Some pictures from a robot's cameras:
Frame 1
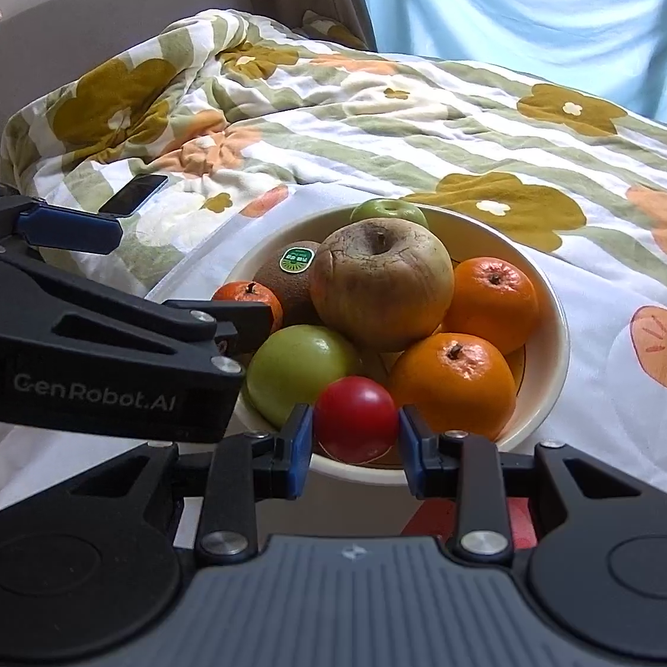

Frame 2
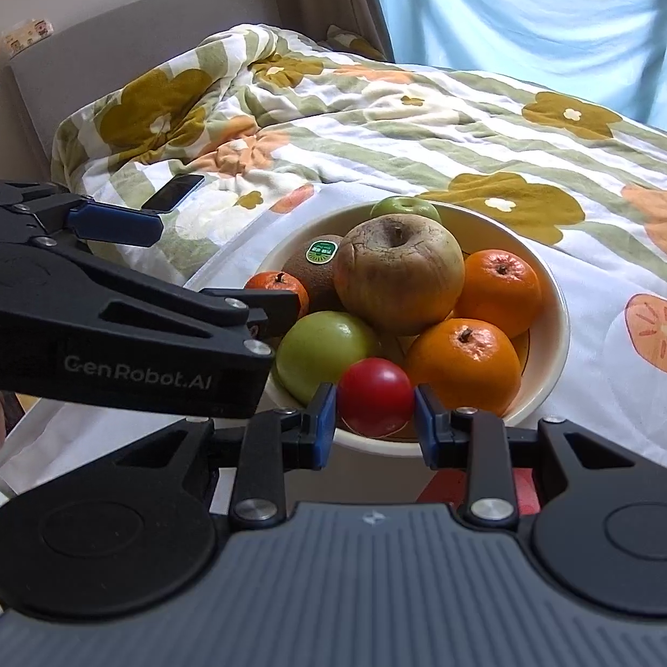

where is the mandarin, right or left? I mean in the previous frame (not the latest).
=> right
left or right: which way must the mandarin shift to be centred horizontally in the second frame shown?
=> left
